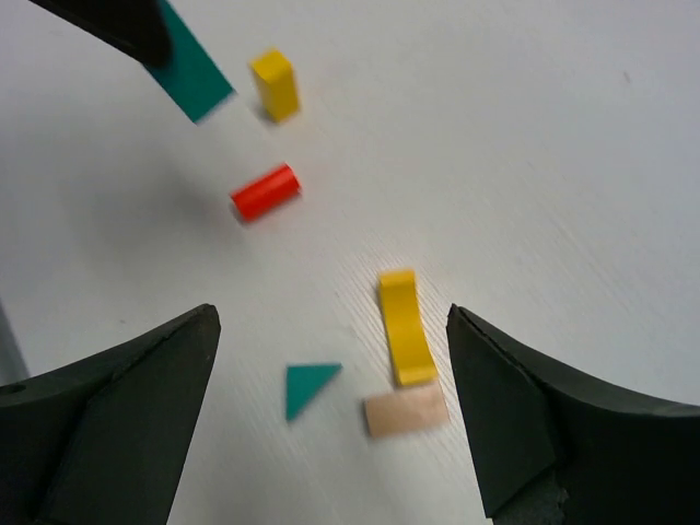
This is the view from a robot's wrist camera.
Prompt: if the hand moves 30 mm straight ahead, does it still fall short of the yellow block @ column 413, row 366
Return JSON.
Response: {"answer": true}

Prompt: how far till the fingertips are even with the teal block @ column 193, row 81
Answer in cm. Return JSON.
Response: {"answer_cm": 10.3}

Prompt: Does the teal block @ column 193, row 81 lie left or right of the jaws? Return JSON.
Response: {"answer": "left"}

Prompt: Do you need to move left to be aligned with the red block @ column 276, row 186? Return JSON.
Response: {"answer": true}

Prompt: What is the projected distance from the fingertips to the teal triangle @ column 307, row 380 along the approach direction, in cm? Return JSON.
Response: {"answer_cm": 3.5}

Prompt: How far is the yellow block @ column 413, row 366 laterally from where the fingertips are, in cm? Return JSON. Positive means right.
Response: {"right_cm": 4.7}

